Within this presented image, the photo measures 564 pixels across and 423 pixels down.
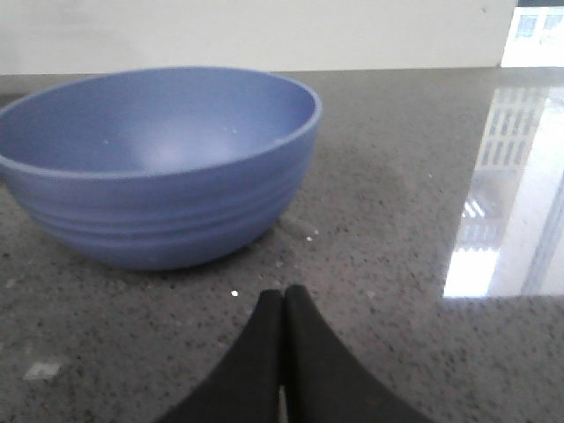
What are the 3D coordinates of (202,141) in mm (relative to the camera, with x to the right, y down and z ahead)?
(-55, -40, 287)

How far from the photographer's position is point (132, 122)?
27.3 centimetres

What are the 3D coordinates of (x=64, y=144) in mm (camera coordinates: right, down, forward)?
(-119, -32, 235)

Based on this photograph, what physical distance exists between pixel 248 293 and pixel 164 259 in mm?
42

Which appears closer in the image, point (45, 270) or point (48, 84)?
point (45, 270)

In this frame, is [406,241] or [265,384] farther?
[406,241]

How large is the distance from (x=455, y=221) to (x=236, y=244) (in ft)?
0.429

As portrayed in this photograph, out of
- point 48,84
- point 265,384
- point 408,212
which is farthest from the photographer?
point 48,84

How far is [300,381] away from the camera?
0.072 m

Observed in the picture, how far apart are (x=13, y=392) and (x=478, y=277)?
0.199m

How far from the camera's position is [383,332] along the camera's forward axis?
0.582 ft

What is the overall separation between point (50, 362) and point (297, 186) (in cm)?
12.3

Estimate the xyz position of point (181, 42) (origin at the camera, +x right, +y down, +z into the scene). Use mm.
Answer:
(-128, -195, 531)

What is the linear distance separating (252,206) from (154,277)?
68mm

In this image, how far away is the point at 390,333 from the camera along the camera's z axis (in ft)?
0.581

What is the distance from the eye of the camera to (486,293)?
19.8 centimetres

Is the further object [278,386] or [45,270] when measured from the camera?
[45,270]

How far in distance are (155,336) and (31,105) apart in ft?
0.440

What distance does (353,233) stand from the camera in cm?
23.7

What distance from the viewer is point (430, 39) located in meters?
0.548

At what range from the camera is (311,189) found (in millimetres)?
283

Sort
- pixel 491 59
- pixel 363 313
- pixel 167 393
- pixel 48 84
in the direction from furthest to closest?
pixel 491 59 > pixel 48 84 > pixel 363 313 > pixel 167 393

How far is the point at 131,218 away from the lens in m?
0.159
